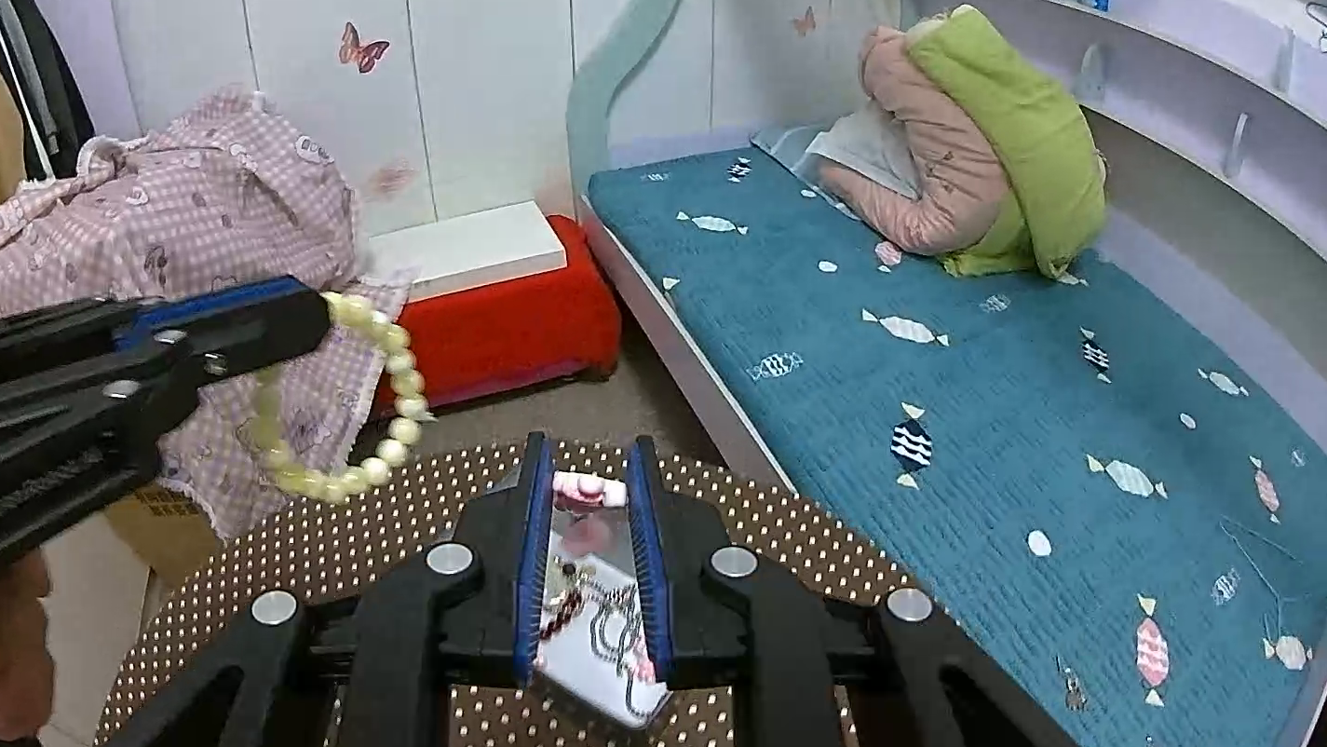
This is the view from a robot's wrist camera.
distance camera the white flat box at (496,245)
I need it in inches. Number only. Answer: 53.1
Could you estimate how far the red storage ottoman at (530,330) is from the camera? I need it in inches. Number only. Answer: 52.4
